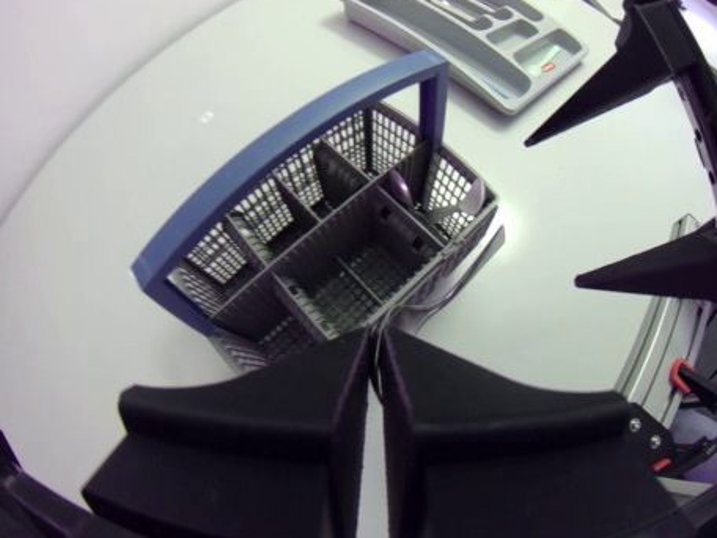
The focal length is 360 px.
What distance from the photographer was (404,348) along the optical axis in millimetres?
82

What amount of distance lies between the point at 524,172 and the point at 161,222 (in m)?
0.448

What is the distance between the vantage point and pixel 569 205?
37.0 cm

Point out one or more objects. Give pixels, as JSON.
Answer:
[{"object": "grey drawer organizer", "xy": [472, 27]}]

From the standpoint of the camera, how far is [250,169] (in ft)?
0.474

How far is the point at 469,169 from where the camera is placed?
0.252 meters

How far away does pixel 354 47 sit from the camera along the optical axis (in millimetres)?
472

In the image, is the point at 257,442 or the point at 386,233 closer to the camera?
the point at 257,442

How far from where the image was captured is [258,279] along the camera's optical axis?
0.237m

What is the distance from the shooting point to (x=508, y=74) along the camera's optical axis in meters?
0.419

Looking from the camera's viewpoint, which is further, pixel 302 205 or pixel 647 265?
pixel 302 205

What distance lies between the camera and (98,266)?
37.6 cm

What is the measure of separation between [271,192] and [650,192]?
49.3 centimetres

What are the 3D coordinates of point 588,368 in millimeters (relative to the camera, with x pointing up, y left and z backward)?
(-109, -239, -308)

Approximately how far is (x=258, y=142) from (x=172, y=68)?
53.1 cm

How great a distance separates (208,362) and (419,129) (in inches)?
11.68

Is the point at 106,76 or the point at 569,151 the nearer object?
the point at 569,151

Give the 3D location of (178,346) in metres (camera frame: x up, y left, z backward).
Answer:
(-0.085, 0.192, -0.341)
